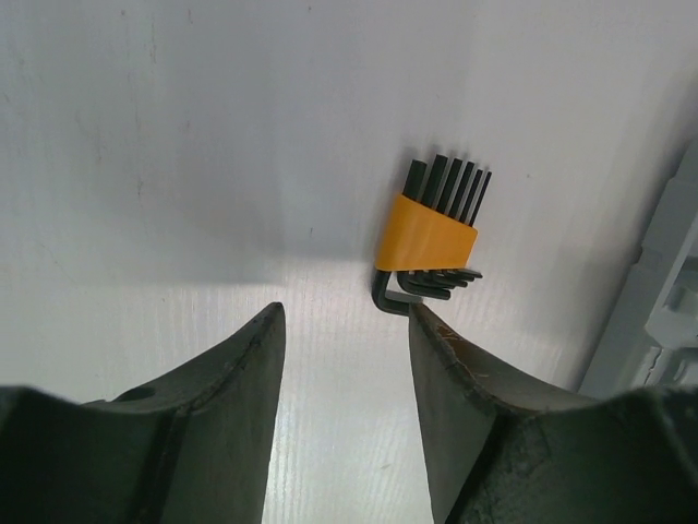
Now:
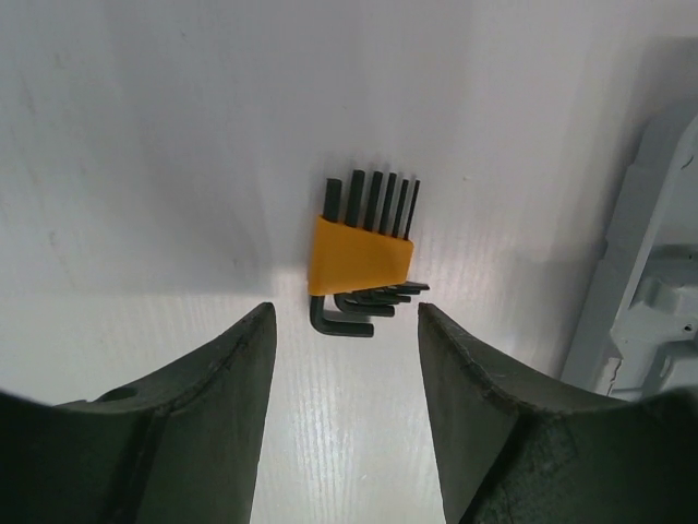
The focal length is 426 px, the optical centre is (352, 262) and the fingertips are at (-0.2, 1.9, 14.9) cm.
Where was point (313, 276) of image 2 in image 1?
[385, 251]
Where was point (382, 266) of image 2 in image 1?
[446, 249]
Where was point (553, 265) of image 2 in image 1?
[591, 266]
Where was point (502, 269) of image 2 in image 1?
[547, 264]
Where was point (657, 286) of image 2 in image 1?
[682, 292]
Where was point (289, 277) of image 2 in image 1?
[359, 252]
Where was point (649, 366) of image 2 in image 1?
[664, 369]
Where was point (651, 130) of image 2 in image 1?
[692, 150]
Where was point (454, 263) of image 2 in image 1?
[507, 254]
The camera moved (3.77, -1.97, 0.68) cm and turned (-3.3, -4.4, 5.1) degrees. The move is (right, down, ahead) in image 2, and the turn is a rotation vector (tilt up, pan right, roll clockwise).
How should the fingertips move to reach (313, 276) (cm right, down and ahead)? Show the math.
Same point in image 1: (385, 251)
Lens distortion: small
With the camera's turn undone = (385, 251) rotated by (3.3, 4.4, -5.1) degrees = (416, 222)
Disparity in x = 416 - 313 = 103 px
Pixels from centre = 416 - 352 = 64 px
Depth = (focal length * move right - pixels from centre * move ahead) / disparity = (426 * 3.77 - 64 * 0.68) / 103 = (1606.02 - 43.52) / 103 = 1562.5 / 103 = 15.2 cm
Right of the camera = (x - centre x) * depth / focal length = (313 - 352) * 15.2 / 426 = -1.4 cm
Down from the camera = (y - centre y) * depth / focal length = (276 - 262) * 15.2 / 426 = 0.5 cm
From the fingertips = (right, down, depth) - fingertips = (-1.4, 0.5, 15.2) - (-0.2, 1.9, 14.9) = (-1.2, -1.4, 0.3) cm
Between the fingers? maybe
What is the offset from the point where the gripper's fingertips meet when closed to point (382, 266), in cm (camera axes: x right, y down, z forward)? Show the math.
Same point in image 1: (446, 249)
Lens distortion: small
With the camera's turn undone = (446, 249) rotated by (3.3, 4.4, -5.1) degrees = (479, 214)
Disparity in x = 479 - 382 = 97 px
Pixels from centre = 479 - 352 = 127 px
Depth = (focal length * move right - pixels from centre * move ahead) / disparity = (426 * 3.77 - 127 * 0.68) / 97 = (1606.02 - 86.36) / 97 = 1519.66 / 97 = 15.7 cm
Right of the camera = (x - centre x) * depth / focal length = (382 - 352) * 15.7 / 426 = 1.1 cm
Down from the camera = (y - centre y) * depth / focal length = (266 - 262) * 15.7 / 426 = 0.1 cm
From the fingertips = (right, down, depth) - fingertips = (1.1, 0.1, 15.7) - (-0.2, 1.9, 14.9) = (1.3, -1.8, 0.8) cm
Between the fingers? no
